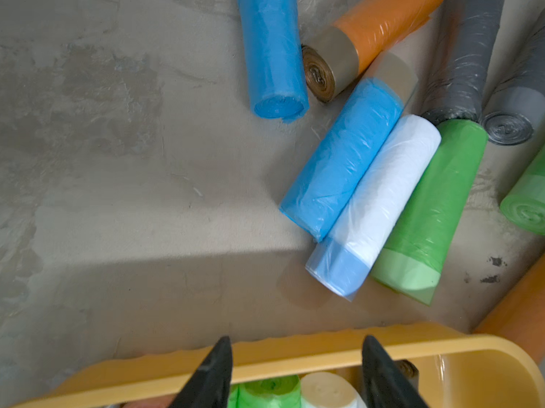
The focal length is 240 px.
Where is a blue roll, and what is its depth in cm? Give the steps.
Position in the image: (277, 88)
Opposite edges: (245, 61), (301, 55)
Size in pixels = √((301 − 245)² + (61 − 55)²) = 56 px
Real size ≈ 4.2 cm
Distance from the camera = focal length × real size / size in pixels = 240 × 4.2 / 56 = 18.0 cm
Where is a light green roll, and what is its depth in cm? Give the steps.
Position in the image: (270, 398)
Opposite edges: (238, 403), (300, 403)
Size in pixels = 300 − 238 = 62 px
Real size ≈ 4.2 cm
Distance from the camera = focal length × real size / size in pixels = 240 × 4.2 / 62 = 16.3 cm
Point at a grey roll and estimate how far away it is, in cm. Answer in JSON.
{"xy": [524, 96], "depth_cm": 21.6}
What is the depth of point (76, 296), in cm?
18.4
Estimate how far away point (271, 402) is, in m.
0.161
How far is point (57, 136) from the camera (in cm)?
18.6
